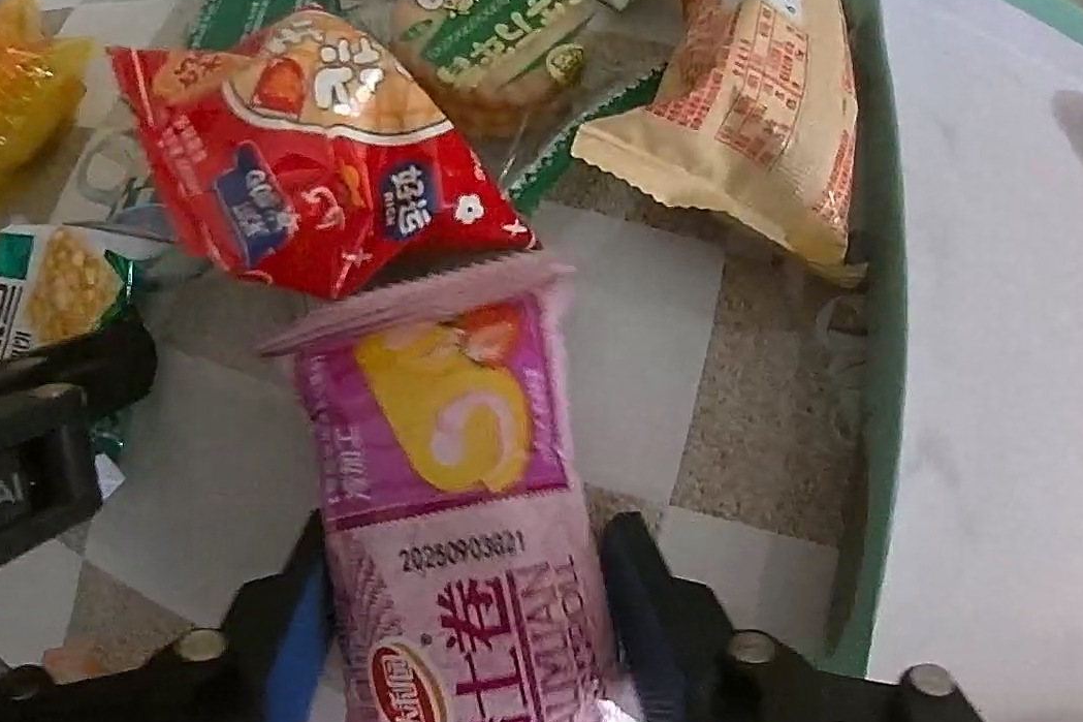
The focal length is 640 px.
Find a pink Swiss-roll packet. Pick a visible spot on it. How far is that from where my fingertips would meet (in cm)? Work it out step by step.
Where the fingertips would meet: pixel (475, 533), depth ≈ 12.9 cm
Pink Swiss-roll packet: pixel (489, 694), depth ≈ 8.8 cm
Ahead = object depth − fingertip depth = 8.8 − 12.9 = -4.1 cm
Right of the fingertips ≈ 0.2 cm
Down from the fingertips ≈ 1.5 cm
Distance = √(ahead² + right² + down²) = √((-4.1)² + 0.2² + 1.5²) = 4.4 cm
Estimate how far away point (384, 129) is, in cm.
11.4
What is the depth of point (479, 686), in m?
0.088
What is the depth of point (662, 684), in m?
0.076
